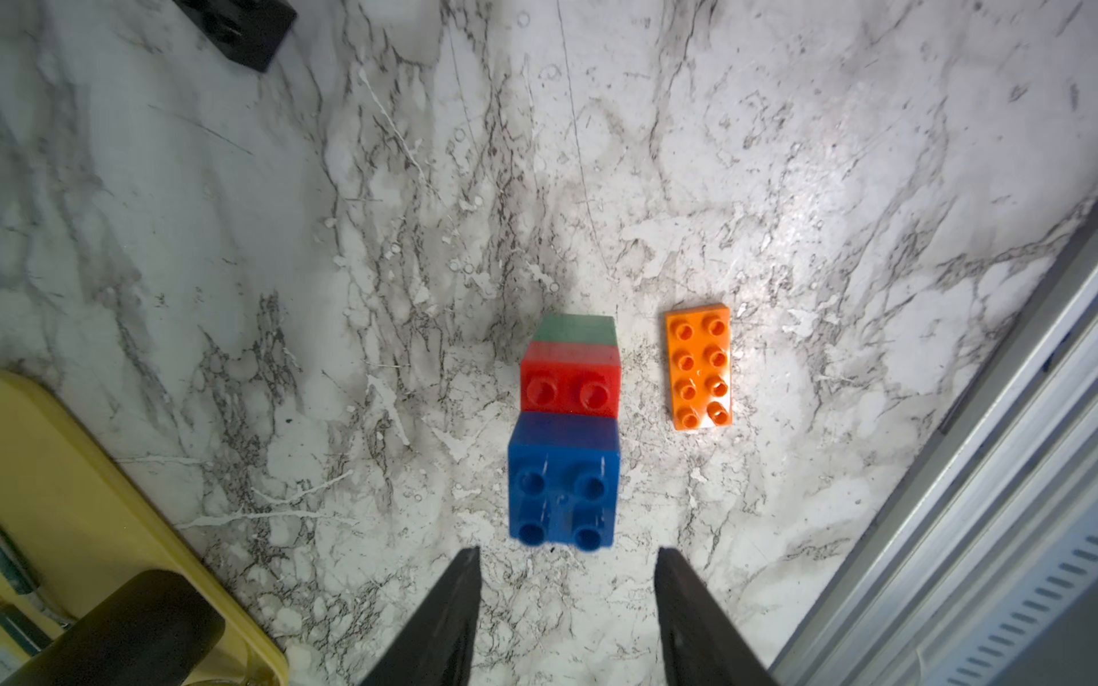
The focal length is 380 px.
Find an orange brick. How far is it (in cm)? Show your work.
Location: (699, 339)
Opposite edges: (696, 308), (706, 426)
Size in the image = √((706 − 696)² + (426 − 308)²) = 118 px
True size ≈ 6.3 cm
Depth = focal length × true size / size in the image = 380 × 6.3 / 118 = 20.3 cm
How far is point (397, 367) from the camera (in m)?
0.218
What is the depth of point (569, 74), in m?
0.169
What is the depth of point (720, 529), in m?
0.245
